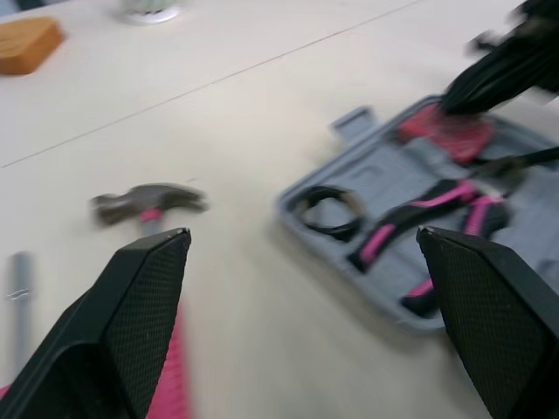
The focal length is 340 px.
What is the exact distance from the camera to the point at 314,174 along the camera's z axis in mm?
233

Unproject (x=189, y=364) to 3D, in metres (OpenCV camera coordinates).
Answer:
(-0.044, 0.076, 0.169)

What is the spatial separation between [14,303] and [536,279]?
0.797 feet

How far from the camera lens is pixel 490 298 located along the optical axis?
0.069 metres

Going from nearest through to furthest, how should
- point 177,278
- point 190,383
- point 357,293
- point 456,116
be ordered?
point 177,278
point 190,383
point 357,293
point 456,116

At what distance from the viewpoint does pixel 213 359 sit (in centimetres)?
16.9

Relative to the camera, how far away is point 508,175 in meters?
0.233

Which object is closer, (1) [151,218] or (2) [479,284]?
(2) [479,284]

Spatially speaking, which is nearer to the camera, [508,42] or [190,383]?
[190,383]

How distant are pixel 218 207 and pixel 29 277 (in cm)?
12.2

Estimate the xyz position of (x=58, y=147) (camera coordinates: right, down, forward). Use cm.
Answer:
(-19.4, -5.7, 30.0)

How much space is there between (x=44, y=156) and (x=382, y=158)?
0.280 metres

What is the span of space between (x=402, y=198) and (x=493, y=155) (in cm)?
9.3

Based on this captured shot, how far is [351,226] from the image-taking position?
0.205 meters

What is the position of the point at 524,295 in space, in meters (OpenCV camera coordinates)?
(0.045, 0.015, 0.062)

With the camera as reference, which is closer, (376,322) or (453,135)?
(376,322)

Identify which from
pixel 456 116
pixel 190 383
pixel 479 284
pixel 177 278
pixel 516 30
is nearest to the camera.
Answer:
pixel 479 284

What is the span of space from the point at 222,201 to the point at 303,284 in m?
0.086

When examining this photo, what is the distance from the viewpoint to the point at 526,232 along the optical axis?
0.662 ft

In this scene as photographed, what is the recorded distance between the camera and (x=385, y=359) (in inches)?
6.46

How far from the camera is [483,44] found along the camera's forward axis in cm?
25.3

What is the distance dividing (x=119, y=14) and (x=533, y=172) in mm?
581

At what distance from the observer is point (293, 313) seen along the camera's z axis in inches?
7.16
